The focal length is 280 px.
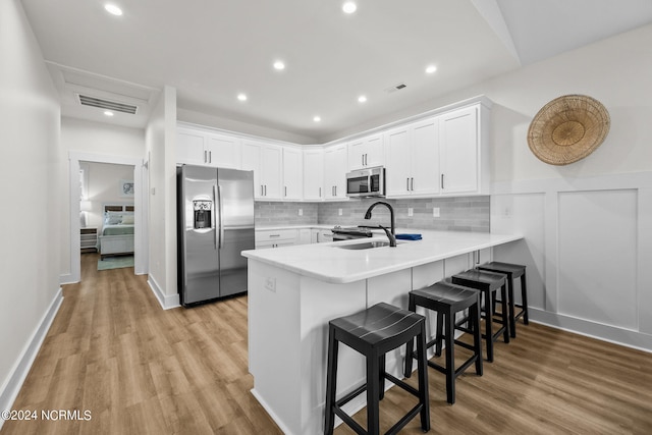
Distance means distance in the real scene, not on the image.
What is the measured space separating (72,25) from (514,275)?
14.5ft

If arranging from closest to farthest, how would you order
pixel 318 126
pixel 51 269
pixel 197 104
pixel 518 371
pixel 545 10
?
pixel 518 371 < pixel 545 10 < pixel 51 269 < pixel 197 104 < pixel 318 126

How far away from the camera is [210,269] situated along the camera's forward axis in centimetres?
351

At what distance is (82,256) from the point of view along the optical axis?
275 inches

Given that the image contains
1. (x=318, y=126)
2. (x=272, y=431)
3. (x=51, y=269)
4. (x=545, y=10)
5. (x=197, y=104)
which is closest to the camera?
(x=272, y=431)

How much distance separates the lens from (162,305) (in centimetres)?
345

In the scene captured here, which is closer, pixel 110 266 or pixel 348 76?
pixel 348 76

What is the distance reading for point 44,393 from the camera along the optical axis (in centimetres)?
180

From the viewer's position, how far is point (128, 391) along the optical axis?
1814mm

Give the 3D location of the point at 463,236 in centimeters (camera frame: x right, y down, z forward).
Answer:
(141, 20, 285)

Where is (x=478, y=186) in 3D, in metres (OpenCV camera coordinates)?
(1.69, -0.34, 3.07)

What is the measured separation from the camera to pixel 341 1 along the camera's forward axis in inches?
80.1

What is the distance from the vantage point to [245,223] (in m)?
3.85

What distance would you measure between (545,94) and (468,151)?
0.86 metres

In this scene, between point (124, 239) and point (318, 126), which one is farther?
point (124, 239)

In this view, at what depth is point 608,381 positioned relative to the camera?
6.18 feet

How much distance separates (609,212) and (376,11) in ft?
8.63

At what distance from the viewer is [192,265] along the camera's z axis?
3377 mm

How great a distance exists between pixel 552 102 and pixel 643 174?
37.9 inches

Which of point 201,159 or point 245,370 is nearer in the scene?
point 245,370

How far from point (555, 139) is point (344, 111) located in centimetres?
267

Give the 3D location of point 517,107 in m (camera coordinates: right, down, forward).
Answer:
(2.06, -1.19, 2.99)

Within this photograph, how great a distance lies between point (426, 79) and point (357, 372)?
3175 mm
